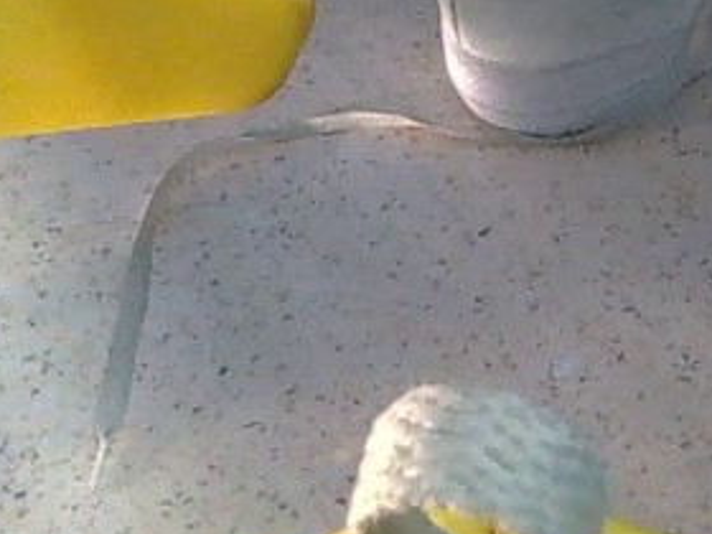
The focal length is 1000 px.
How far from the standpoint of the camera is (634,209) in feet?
1.18

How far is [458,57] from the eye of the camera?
37.4cm

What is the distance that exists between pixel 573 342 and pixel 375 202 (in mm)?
99

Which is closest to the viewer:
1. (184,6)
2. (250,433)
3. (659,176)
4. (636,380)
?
(184,6)

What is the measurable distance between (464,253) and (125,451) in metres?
0.13

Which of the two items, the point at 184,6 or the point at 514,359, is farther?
the point at 514,359

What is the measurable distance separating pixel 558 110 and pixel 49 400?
0.21 m

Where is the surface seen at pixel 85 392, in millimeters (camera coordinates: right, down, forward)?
(-93, 43, 367)

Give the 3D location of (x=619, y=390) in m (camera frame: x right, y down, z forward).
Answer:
(0.085, 0.040, 0.320)

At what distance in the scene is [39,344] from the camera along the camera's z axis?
1.257 ft

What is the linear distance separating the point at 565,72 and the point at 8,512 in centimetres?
24.1

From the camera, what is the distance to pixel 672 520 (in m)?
0.29

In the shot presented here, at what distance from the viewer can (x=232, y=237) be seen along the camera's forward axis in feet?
1.29

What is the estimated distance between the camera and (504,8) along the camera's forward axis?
0.34 m

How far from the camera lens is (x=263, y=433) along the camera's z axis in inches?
13.43

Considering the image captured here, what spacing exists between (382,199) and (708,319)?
0.13 metres

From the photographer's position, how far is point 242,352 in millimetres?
362

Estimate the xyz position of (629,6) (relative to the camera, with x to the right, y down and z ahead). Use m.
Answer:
(0.096, -0.092, 0.337)

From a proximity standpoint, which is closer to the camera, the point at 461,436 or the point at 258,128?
the point at 461,436

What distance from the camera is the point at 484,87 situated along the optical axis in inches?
14.78

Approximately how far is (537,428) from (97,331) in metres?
0.34

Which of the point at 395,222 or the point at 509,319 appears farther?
the point at 395,222

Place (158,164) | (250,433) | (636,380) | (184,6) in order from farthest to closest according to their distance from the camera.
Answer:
(158,164) > (250,433) > (636,380) > (184,6)
